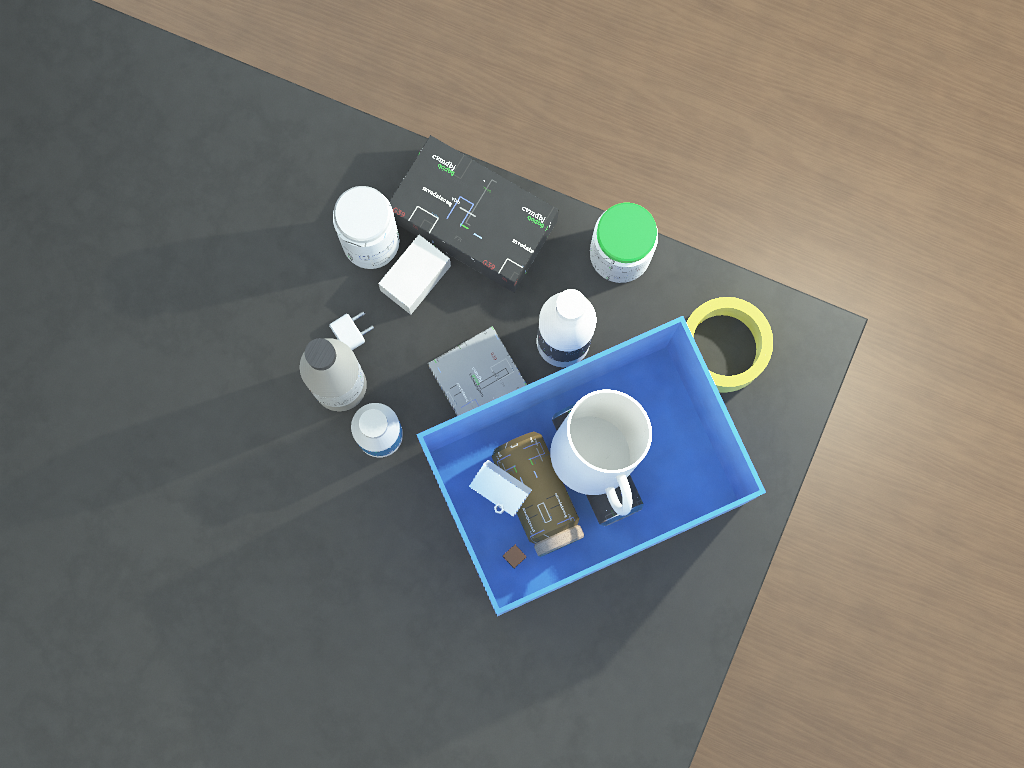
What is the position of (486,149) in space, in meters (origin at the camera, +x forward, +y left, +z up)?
(2.877, 0.040, 0.368)

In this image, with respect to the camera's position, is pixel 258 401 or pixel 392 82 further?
pixel 392 82

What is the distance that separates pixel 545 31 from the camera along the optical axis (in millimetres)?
2904

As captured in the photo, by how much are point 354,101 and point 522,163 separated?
0.927 feet

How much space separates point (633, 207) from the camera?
1.961 meters

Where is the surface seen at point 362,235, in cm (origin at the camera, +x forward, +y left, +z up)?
(192.5, 15.7, 15.6)

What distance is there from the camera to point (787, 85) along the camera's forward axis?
113.96 inches

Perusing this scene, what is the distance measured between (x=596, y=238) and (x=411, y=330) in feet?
0.788

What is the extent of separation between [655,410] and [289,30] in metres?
1.160

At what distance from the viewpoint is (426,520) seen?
2028 millimetres

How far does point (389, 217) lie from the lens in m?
1.930

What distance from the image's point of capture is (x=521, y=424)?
2.040m

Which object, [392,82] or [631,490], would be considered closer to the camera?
[631,490]

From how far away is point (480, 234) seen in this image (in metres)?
2.010

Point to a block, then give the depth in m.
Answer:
(500, 487), 1.950 m

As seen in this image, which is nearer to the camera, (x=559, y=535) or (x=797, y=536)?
(x=559, y=535)

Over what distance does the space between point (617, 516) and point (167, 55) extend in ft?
2.416

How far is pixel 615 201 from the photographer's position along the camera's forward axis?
2.867 m
